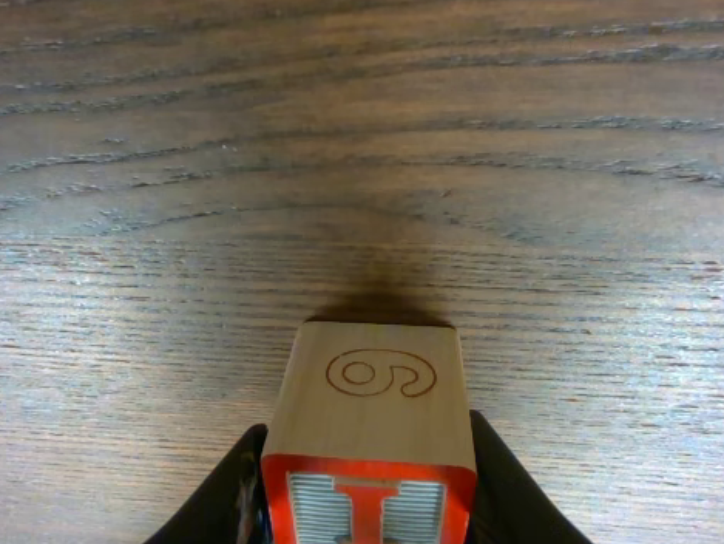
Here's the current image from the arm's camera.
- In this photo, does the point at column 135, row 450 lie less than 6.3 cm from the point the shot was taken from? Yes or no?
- No
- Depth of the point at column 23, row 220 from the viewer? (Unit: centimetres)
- About 9 cm
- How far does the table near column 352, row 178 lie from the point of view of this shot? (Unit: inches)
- About 3 in
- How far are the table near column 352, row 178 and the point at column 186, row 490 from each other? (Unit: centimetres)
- About 10 cm
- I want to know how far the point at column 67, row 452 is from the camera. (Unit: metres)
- About 0.12 m
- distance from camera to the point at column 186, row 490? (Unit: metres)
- About 0.13 m
